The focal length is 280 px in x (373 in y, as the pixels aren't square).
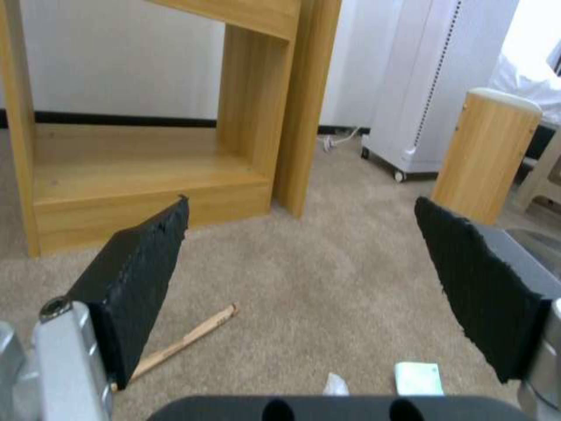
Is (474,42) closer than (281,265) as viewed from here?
No

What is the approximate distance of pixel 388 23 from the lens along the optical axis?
1.874 m

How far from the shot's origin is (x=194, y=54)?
1.209m

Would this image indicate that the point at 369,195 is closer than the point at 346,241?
No

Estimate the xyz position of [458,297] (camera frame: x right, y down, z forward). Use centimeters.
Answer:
(6.1, 2.3, 9.7)

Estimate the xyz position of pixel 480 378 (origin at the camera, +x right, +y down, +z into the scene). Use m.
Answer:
(0.438, 0.279, 0.620)

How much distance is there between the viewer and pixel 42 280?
1.731ft

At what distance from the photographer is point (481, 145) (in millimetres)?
1099

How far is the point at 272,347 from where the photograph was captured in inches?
21.49

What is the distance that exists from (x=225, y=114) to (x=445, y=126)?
1192 millimetres

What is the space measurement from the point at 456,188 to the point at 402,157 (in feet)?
1.179

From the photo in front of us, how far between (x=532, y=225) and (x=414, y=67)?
33.98 inches

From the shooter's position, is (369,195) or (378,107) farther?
(378,107)

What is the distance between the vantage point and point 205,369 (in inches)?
18.90

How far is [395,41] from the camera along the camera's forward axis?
4.809 ft

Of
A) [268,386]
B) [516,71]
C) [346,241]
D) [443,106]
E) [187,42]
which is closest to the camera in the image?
[268,386]

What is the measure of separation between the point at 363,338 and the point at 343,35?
4.835ft

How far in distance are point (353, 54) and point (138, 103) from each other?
1.288 m

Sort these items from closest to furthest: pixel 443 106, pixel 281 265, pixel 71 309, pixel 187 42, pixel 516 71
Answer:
1. pixel 71 309
2. pixel 281 265
3. pixel 187 42
4. pixel 443 106
5. pixel 516 71

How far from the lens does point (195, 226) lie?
77.6 cm

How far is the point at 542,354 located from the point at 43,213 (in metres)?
0.726

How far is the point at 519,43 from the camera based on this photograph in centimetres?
205.3

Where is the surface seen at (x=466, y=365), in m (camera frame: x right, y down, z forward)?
(0.420, 0.264, 0.637)
